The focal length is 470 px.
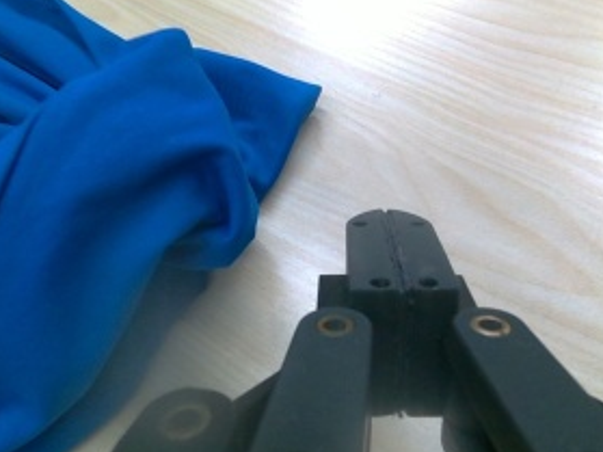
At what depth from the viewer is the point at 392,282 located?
82 millimetres

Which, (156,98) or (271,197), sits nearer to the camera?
(156,98)

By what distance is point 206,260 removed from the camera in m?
0.143

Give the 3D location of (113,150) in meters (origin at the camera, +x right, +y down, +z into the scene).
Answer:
(-0.047, -0.019, 0.123)

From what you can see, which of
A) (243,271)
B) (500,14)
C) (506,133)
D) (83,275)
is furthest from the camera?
(500,14)

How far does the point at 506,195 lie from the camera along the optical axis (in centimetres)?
16.6

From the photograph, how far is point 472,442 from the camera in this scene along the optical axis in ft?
0.214

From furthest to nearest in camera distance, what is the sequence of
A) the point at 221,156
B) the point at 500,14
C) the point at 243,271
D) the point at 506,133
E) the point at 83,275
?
the point at 500,14
the point at 506,133
the point at 243,271
the point at 221,156
the point at 83,275

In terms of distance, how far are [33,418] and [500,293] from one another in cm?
13.0

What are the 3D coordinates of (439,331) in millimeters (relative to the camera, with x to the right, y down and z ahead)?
(24, 18, 78)

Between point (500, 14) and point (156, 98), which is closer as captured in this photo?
point (156, 98)

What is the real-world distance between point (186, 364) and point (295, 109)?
0.101 m

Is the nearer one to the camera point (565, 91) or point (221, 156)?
point (221, 156)

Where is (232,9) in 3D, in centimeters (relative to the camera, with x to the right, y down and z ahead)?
(-3.5, -11.0, 24.1)

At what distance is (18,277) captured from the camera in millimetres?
106

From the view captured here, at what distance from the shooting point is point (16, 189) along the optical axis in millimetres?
114

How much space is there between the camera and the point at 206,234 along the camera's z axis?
0.466 ft

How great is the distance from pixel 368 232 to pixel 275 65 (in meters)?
0.138

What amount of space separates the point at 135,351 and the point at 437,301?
10.5 centimetres

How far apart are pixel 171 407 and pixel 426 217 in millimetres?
125

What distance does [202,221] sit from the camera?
0.465 feet

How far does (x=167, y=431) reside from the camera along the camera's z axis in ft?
0.179

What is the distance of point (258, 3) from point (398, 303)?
0.692 feet
